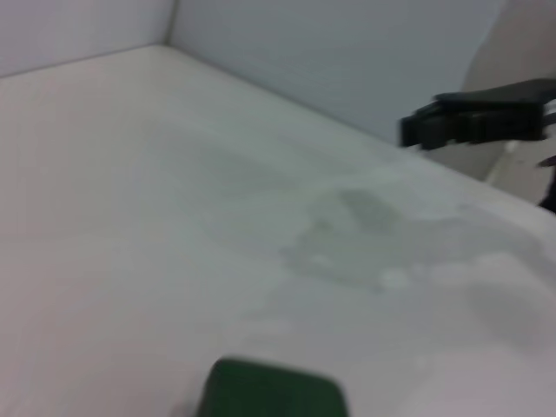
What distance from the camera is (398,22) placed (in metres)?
0.643

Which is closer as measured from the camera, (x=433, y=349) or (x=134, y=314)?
(x=134, y=314)

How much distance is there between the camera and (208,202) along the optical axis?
0.404 m

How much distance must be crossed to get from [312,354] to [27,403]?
14.8cm

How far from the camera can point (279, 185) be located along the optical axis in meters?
0.474

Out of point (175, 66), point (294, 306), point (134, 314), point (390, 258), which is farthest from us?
point (175, 66)

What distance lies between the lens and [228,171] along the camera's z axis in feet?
1.512

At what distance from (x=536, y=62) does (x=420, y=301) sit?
139.9cm

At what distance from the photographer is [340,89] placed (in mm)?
685

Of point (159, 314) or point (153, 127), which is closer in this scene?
point (159, 314)

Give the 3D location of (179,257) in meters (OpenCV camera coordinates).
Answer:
(-0.059, 0.030, 0.335)

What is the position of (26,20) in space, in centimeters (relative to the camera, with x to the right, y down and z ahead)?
(-20.7, -16.1, 45.0)

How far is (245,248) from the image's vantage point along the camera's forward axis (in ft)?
1.211

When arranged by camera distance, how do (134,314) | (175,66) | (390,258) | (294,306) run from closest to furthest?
1. (134,314)
2. (294,306)
3. (390,258)
4. (175,66)

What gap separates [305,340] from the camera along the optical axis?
30.8 cm

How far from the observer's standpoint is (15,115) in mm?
412

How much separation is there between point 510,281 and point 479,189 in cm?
21.2

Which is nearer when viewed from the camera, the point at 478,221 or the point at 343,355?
the point at 343,355

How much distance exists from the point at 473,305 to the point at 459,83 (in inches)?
13.36

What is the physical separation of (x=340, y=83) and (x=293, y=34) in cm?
8.7

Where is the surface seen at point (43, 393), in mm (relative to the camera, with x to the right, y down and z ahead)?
(-97, 77, 225)

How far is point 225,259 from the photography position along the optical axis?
0.350 m

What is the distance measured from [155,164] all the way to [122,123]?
0.067 meters
